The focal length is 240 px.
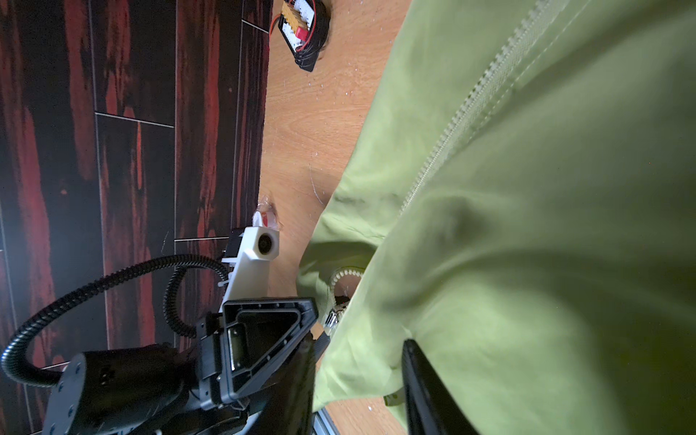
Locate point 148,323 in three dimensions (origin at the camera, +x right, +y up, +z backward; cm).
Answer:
(-47.0, -23.0, -55.0)

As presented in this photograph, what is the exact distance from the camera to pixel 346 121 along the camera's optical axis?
0.287m

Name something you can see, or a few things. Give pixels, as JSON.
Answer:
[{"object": "small metal slider", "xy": [334, 318]}, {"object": "zipper", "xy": [470, 102]}]

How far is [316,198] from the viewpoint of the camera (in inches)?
13.47

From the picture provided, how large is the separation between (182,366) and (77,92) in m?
0.498

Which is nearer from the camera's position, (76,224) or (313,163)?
(313,163)

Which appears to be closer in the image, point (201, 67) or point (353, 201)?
point (353, 201)

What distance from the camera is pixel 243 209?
61.8cm

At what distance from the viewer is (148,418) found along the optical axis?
0.591 ft

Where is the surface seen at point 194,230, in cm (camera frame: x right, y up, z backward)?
(-37.2, -3.3, -56.3)

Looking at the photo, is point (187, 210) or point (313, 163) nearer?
point (313, 163)

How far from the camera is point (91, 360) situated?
16.9 centimetres

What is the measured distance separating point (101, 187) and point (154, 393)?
1.507ft

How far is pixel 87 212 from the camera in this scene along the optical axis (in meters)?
0.449

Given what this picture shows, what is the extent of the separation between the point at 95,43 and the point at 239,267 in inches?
19.10

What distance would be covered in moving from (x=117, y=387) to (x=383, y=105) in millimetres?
252

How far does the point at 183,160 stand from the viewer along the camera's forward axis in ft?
1.701

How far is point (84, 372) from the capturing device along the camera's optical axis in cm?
16.2
